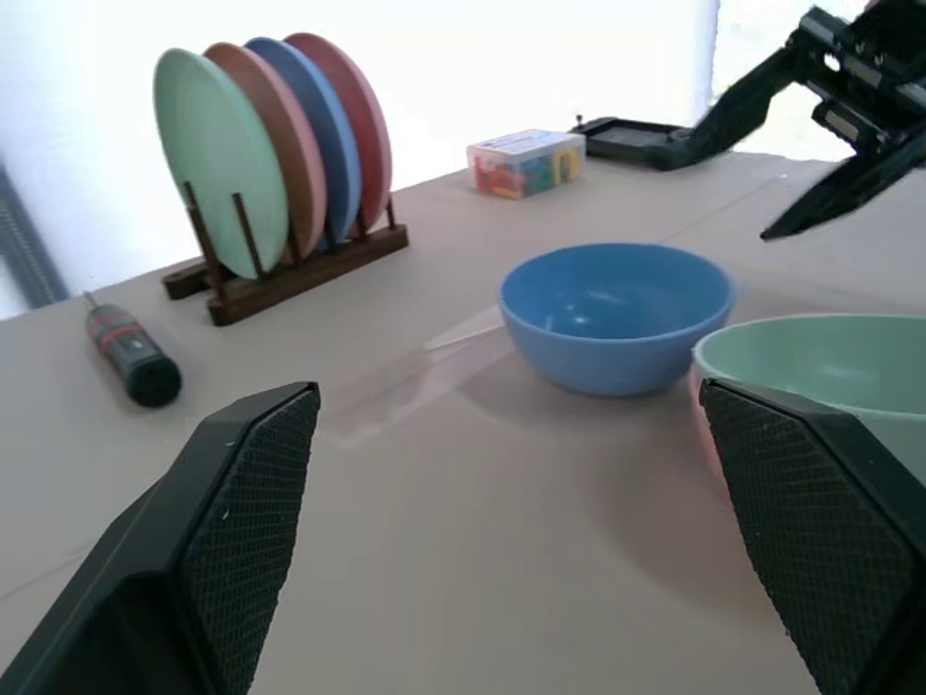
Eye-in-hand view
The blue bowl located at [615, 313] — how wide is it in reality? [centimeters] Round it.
About 12 centimeters.
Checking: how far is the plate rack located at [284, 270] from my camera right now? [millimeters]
About 514 millimeters.
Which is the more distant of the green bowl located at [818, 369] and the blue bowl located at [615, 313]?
The blue bowl.
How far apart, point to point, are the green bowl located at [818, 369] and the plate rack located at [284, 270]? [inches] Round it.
About 16 inches.
